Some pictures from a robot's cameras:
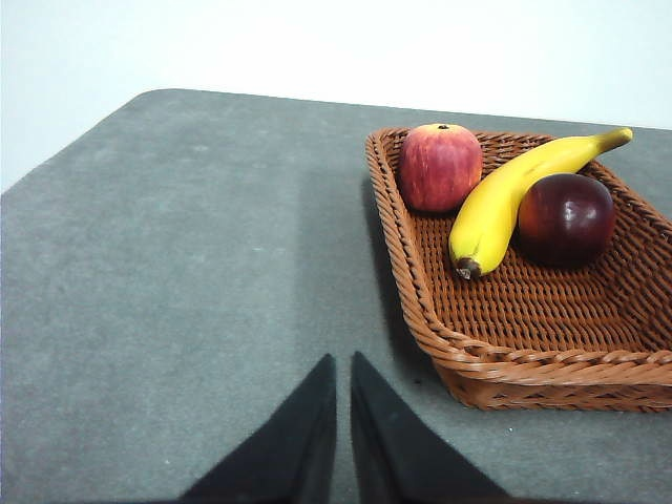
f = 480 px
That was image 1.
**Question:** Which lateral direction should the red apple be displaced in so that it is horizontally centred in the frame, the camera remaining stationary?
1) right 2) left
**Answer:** 2

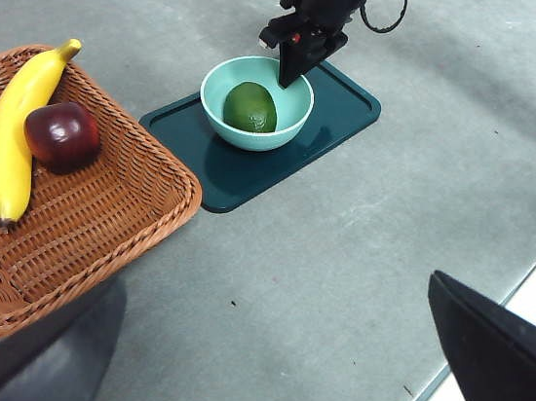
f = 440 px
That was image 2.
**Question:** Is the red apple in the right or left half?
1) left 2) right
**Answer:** 1

